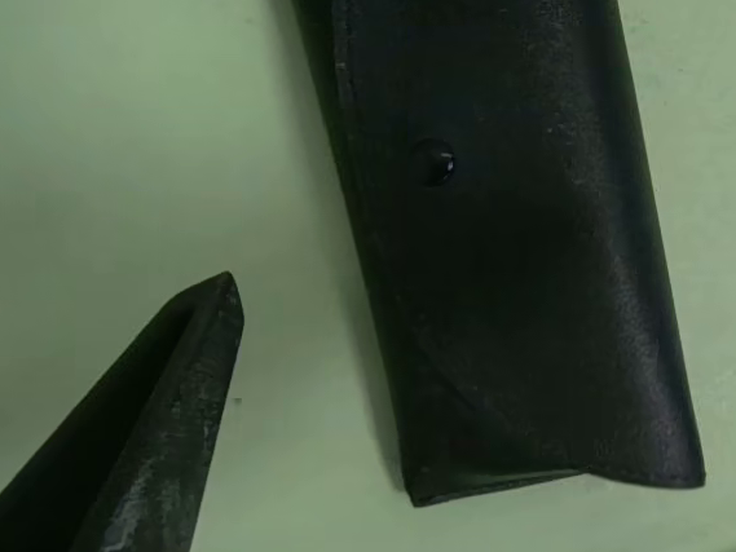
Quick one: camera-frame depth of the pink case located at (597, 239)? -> There isn't a pink case in this view.
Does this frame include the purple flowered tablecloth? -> no
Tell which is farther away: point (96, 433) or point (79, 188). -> Farther: point (79, 188)
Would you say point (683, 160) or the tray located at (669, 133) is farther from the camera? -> I can't spot any tray.
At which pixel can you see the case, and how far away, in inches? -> (503, 185), 7.1 in
